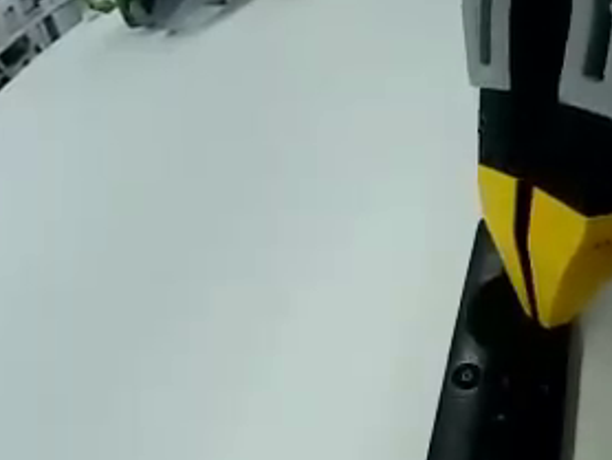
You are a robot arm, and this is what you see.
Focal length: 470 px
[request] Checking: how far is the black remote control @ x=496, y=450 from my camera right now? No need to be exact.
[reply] 0.11 m
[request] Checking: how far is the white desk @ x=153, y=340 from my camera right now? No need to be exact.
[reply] 0.20 m
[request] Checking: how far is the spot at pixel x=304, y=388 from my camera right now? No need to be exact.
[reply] 0.16 m
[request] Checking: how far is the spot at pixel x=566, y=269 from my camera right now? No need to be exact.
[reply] 0.10 m
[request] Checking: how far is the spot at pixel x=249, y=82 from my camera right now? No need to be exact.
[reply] 0.33 m
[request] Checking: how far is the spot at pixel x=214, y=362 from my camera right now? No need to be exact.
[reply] 0.18 m
